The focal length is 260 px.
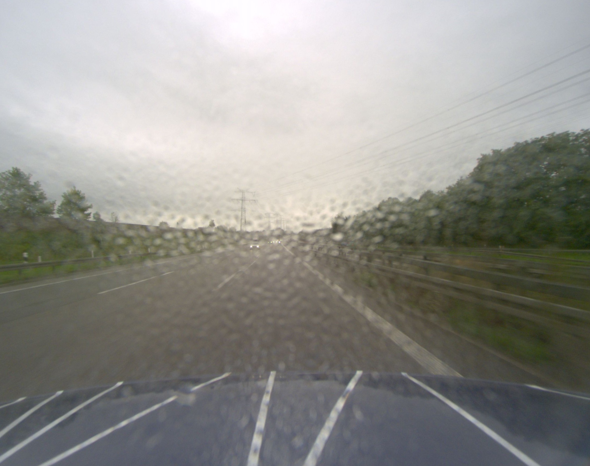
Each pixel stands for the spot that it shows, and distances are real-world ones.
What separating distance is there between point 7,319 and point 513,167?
62.8 metres

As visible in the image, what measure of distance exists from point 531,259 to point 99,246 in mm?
50622

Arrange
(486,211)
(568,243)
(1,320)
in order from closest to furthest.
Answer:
1. (1,320)
2. (568,243)
3. (486,211)

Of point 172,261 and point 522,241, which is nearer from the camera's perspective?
point 172,261

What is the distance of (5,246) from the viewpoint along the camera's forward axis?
24345 mm

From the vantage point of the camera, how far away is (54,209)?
3577cm

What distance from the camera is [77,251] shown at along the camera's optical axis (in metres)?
30.8

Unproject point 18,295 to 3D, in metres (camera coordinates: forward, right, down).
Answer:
(8.25, -9.99, 2.25)

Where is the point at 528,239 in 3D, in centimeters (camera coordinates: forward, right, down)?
(4170, 3472, 114)

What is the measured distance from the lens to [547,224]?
38955 millimetres

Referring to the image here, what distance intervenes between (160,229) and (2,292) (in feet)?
168

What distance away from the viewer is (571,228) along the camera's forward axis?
1407 inches

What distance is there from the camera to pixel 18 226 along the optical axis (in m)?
27.6

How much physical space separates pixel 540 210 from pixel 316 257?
36.3 metres

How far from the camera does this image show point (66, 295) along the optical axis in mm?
8139

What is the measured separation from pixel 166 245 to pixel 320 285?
50109 millimetres

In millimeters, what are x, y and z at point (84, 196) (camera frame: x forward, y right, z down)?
(45341, -40027, -6773)

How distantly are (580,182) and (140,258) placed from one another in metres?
57.4

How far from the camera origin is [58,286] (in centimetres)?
975

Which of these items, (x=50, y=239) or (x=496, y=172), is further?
(x=496, y=172)

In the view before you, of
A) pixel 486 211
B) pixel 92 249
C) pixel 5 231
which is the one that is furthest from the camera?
pixel 486 211

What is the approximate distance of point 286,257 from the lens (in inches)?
930
